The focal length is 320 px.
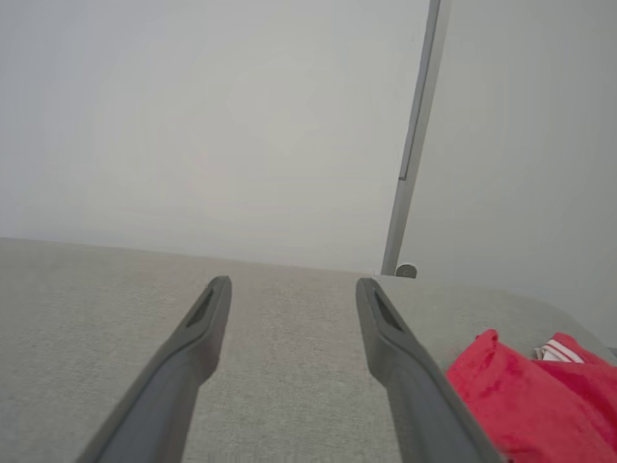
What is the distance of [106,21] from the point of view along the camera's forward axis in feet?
1.55

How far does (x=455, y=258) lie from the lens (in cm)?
66.6

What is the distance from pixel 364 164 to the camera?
55.9 centimetres

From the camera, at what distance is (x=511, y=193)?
598 millimetres

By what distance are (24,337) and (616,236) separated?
92.2cm

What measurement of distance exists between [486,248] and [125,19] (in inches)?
30.03

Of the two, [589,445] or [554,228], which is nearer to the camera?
[589,445]

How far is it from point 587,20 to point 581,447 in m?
0.60

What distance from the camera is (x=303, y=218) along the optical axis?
1.986 feet

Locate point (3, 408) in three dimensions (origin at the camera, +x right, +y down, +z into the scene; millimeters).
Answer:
(-222, 129, 208)

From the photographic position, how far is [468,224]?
0.63 m

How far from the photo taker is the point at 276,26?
47.3 cm

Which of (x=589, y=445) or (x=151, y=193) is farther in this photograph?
(x=151, y=193)

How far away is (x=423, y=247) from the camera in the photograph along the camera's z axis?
2.161ft

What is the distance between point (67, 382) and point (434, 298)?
1.232ft

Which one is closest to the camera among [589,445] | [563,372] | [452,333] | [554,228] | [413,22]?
[589,445]

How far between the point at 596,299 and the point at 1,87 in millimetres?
1237

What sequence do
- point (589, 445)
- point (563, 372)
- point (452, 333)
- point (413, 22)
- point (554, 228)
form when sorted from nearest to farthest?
point (589, 445) → point (563, 372) → point (452, 333) → point (413, 22) → point (554, 228)

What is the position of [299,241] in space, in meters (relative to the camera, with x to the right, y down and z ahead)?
(-0.018, 0.020, 0.626)

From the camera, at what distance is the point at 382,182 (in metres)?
0.57

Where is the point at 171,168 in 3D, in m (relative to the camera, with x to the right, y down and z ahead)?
(-0.252, -0.115, 0.568)

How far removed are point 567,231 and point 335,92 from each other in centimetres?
51.3
